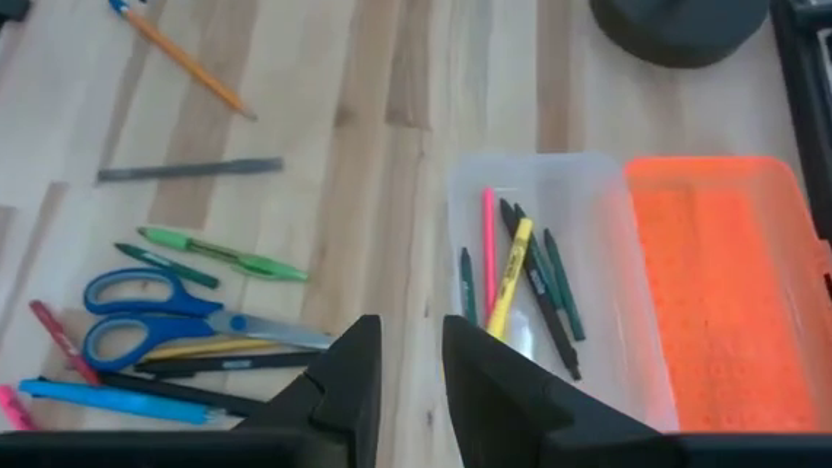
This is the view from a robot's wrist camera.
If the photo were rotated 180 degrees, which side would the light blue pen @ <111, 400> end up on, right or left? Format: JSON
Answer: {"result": "right"}
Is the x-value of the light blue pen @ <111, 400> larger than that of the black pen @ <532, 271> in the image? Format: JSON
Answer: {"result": "no"}
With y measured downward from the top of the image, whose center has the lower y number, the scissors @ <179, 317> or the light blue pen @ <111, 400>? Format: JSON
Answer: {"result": "the scissors"}
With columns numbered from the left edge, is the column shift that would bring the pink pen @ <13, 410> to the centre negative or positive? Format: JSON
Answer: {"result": "positive"}
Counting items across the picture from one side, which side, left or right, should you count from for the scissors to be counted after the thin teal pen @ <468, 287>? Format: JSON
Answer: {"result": "right"}
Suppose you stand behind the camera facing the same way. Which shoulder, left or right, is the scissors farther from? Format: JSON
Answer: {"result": "right"}
